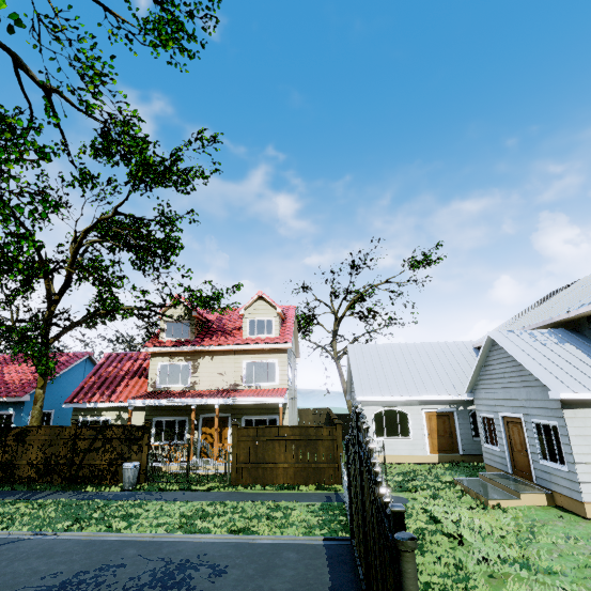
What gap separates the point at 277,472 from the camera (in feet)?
45.7

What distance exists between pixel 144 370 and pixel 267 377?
347 inches

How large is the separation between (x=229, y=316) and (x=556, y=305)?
17.9 meters

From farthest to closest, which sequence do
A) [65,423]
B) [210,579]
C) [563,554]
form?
1. [65,423]
2. [563,554]
3. [210,579]

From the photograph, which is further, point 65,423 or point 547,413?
point 65,423

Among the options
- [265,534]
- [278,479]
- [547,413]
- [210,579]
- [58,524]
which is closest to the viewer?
[210,579]

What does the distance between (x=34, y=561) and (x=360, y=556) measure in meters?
7.67

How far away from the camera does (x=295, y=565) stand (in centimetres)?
767

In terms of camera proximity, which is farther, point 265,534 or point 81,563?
point 265,534

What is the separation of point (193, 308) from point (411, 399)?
42.4 ft

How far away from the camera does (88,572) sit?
292 inches

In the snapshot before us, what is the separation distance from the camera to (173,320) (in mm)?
20206

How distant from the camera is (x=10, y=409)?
20037 mm

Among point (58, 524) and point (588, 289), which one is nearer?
point (58, 524)

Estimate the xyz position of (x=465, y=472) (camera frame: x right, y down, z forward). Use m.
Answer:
(7.50, 7.91, 15.30)

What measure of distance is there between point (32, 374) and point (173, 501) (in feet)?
55.5

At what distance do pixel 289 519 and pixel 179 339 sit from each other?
12.3 meters

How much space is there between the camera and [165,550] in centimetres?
846

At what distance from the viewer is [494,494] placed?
11.6m

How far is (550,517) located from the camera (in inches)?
389

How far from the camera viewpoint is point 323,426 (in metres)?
14.3

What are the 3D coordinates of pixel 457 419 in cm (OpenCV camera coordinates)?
(846, 654, 1807)

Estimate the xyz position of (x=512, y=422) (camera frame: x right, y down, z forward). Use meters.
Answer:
(8.27, 4.90, 13.27)
